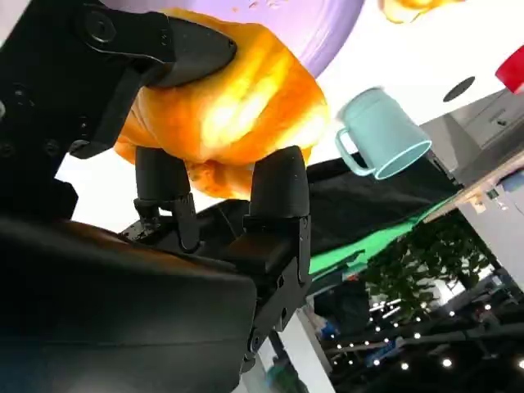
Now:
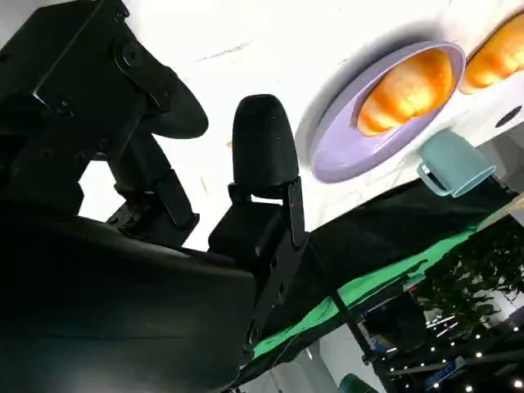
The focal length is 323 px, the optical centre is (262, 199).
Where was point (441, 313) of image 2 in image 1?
[386, 299]
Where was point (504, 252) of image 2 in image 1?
[449, 243]
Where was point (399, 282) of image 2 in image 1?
[336, 272]
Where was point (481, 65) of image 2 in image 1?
out of view
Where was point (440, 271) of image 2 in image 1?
[388, 258]
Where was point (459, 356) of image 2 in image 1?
[400, 337]
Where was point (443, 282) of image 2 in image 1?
[390, 269]
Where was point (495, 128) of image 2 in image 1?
[444, 102]
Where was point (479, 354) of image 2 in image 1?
[417, 335]
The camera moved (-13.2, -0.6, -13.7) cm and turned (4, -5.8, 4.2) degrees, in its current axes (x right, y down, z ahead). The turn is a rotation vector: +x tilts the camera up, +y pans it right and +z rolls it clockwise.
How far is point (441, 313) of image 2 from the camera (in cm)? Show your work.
In image 1: (386, 299)
Lens distortion: small
With the camera's turn undone = (386, 299) rotated by (-4, 5.8, -4.2) degrees = (437, 318)
Shift in y = 318 − 313 = 5 px, too small to triangulate
Depth by eye ≈ 408.4 cm
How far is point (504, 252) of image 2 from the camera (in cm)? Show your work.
In image 1: (449, 243)
Lens distortion: small
With the camera's turn undone = (449, 243) rotated by (-4, 5.8, -4.2) degrees = (502, 254)
Shift in x = 502 − 504 = -2 px, too small to triangulate
Depth by eye ≈ 362.2 cm
